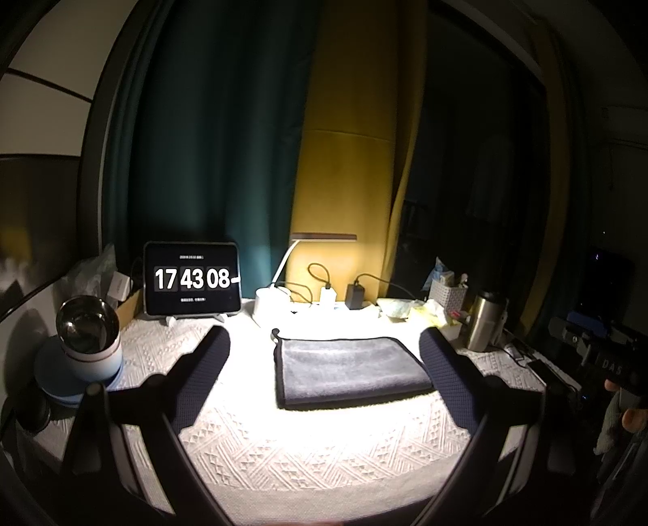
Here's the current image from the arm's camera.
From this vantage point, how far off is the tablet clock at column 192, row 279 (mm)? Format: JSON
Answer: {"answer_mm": 552}
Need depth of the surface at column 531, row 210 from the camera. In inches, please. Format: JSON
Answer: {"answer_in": 33.2}
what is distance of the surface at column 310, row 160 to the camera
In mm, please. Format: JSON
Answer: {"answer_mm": 592}
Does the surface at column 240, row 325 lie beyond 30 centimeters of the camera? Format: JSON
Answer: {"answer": true}
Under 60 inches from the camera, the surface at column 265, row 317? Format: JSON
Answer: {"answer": true}
